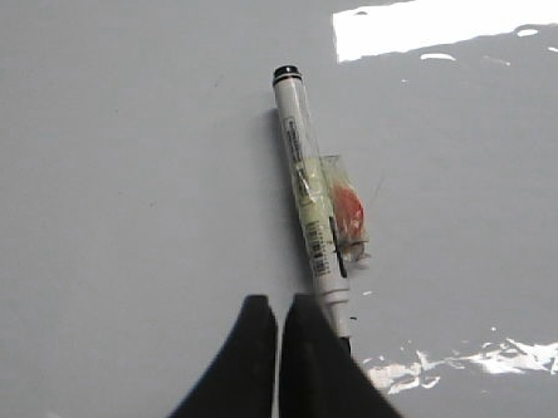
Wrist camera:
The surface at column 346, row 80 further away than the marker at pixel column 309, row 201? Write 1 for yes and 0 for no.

1

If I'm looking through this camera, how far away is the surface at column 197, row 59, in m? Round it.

about 0.33 m

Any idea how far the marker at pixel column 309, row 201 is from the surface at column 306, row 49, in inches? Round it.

about 4 in

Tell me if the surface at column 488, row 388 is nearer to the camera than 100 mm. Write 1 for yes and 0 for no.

0

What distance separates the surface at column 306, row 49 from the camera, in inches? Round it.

about 13 in

